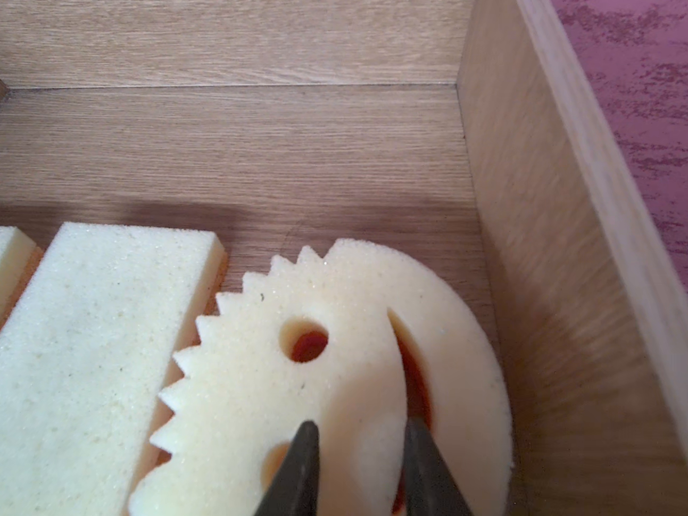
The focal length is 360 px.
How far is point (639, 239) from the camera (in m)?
0.08
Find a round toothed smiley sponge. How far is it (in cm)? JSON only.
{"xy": [273, 371], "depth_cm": 10.4}
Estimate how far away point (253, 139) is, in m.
0.21
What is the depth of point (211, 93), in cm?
23.3
